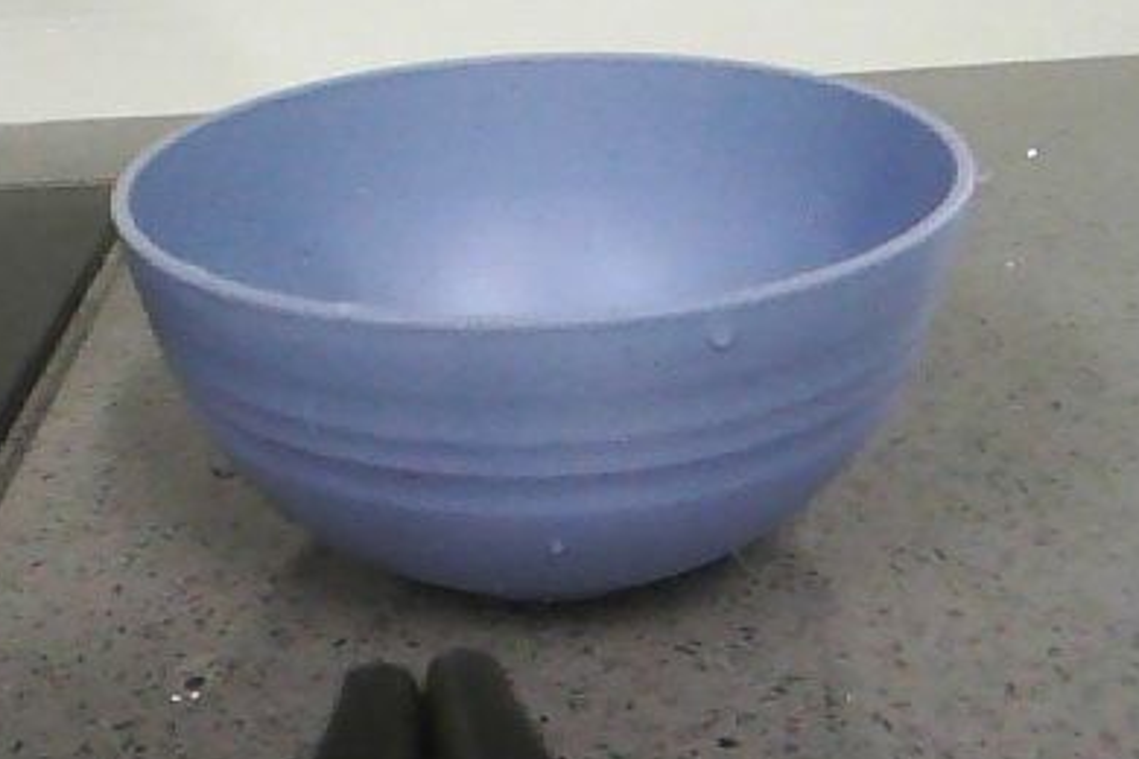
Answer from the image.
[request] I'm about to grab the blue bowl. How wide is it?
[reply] About 12 cm across.
